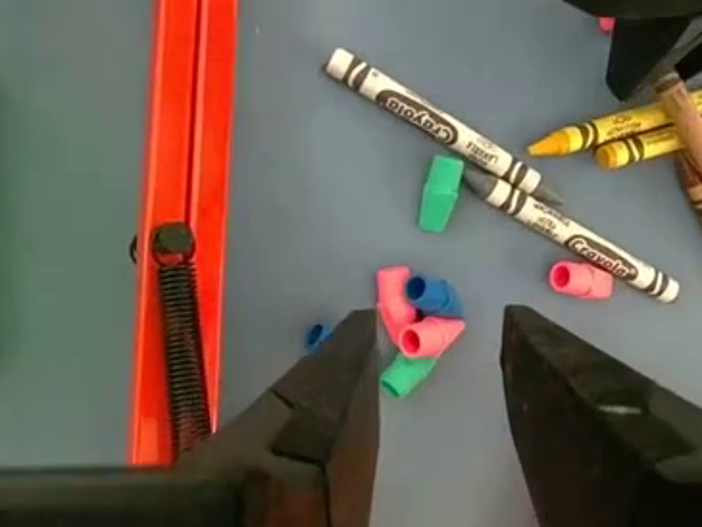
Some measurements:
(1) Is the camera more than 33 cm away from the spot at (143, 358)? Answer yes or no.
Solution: no
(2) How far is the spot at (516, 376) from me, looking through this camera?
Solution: about 9.5 cm
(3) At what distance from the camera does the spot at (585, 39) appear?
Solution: about 21.2 cm
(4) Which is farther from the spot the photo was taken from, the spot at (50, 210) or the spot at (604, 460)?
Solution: the spot at (50, 210)
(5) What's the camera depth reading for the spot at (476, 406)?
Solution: about 20.7 cm
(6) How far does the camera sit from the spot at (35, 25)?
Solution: about 18.2 cm
